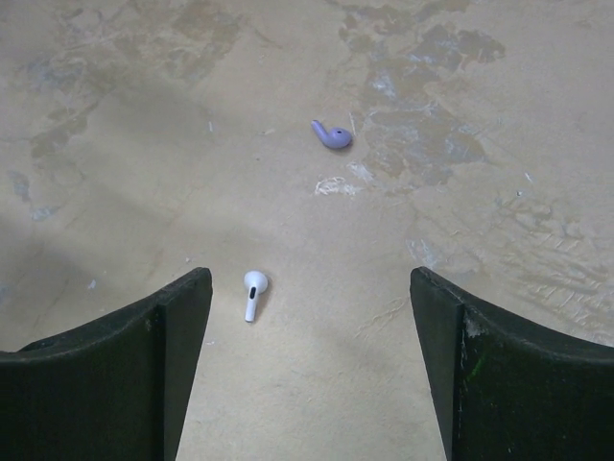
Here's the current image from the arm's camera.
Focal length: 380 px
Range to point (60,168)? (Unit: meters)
0.321

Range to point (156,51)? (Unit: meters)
0.340

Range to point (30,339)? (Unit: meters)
0.279

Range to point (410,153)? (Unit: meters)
0.262

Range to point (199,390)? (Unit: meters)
0.244

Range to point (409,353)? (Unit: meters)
0.225

